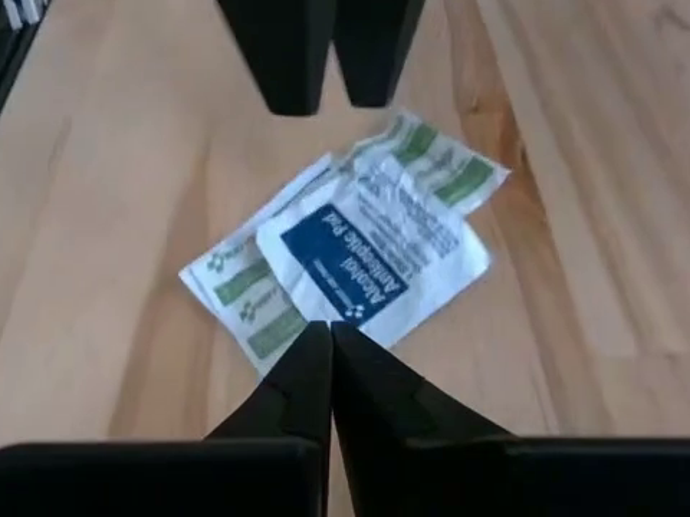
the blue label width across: 1.8 cm.
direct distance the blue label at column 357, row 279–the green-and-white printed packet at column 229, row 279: 3.8 cm.
